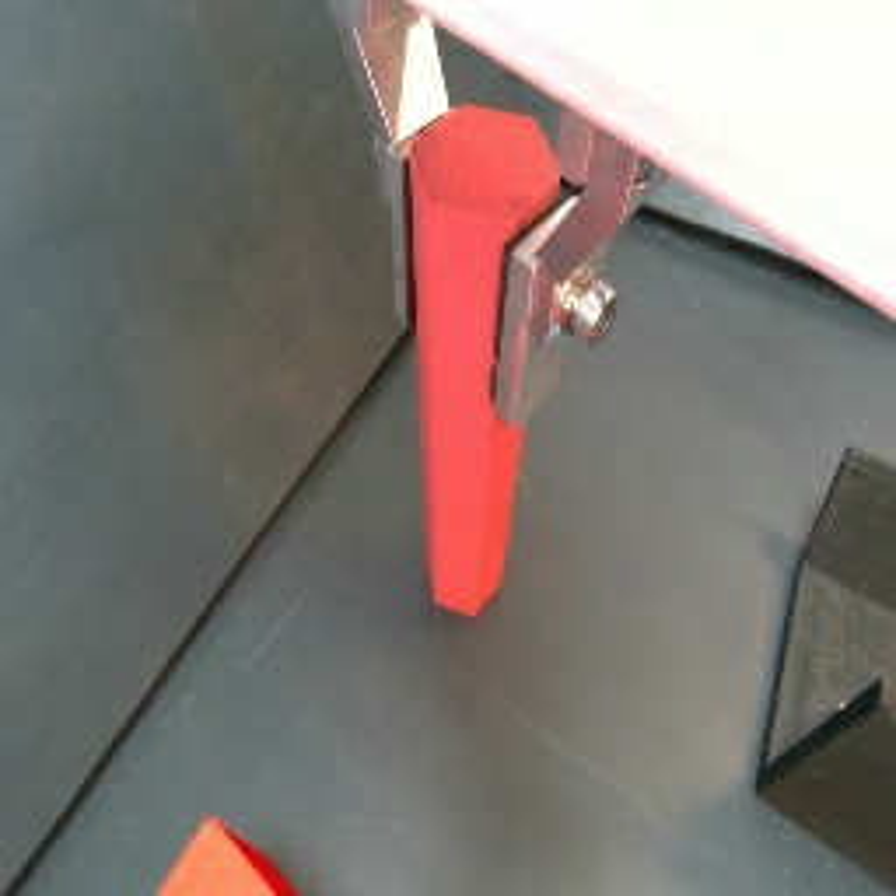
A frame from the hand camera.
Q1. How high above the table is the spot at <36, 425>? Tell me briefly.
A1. Relative to the table, the height of the spot at <36, 425> is 6.9 cm.

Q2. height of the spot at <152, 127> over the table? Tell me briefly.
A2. The spot at <152, 127> is 10.1 cm above the table.

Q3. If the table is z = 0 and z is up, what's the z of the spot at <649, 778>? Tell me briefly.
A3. Measured up from the table, the spot at <649, 778> is at 0.0 cm.

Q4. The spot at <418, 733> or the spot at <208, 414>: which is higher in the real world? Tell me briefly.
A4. Of the spot at <418, 733> and the spot at <208, 414>, the spot at <208, 414> is higher.

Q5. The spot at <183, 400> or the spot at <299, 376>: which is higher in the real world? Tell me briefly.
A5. Of the spot at <183, 400> and the spot at <299, 376>, the spot at <183, 400> is higher.

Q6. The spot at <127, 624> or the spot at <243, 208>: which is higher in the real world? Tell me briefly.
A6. Of the spot at <127, 624> and the spot at <243, 208>, the spot at <243, 208> is higher.

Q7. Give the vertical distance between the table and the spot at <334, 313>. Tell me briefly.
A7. Measured up from the table, the spot at <334, 313> is at 3.1 cm.

